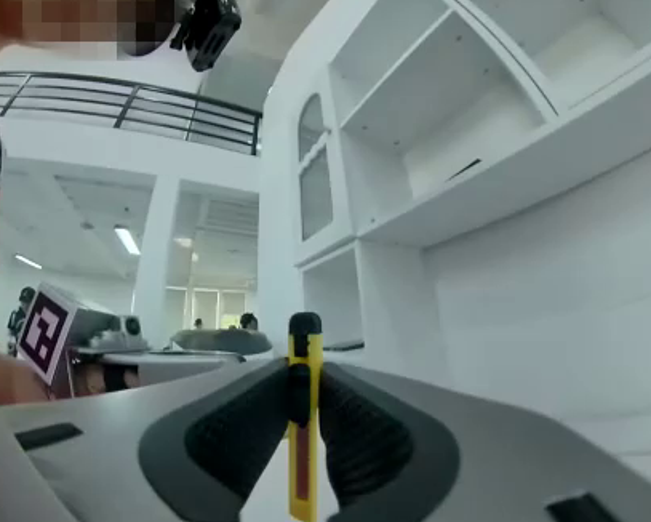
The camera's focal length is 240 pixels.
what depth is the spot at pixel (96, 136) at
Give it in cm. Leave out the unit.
139.9
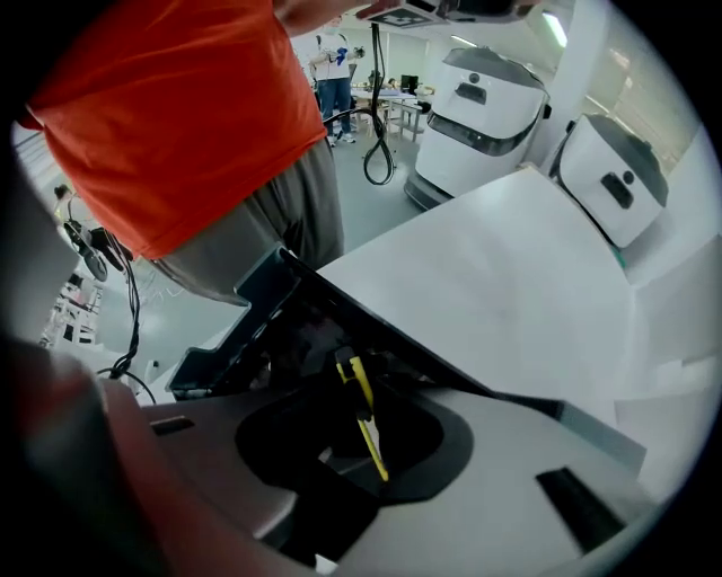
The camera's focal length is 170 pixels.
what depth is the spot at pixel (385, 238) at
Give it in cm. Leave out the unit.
19.3
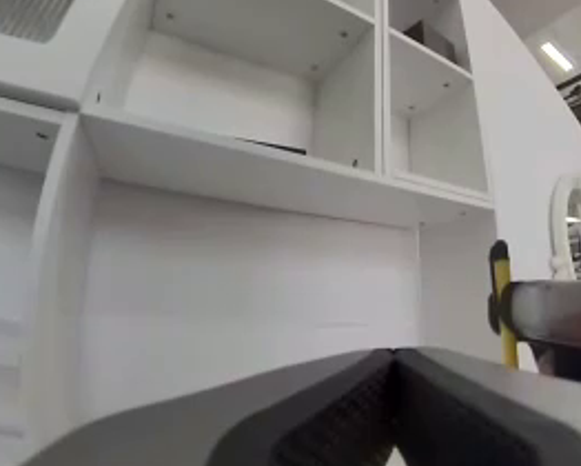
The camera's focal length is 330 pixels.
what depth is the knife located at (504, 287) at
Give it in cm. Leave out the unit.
13.4
